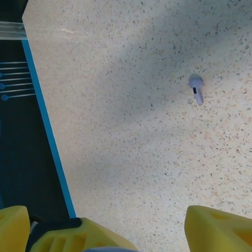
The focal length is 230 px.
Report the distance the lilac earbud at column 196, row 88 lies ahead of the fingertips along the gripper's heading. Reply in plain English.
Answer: Projected onto the approach axis, the distance from the fingertips to the lilac earbud at column 196, row 88 comes to 0.187 metres.
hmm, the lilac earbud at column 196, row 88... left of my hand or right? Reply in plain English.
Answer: Relative to the gripper, the lilac earbud at column 196, row 88 is on the right.
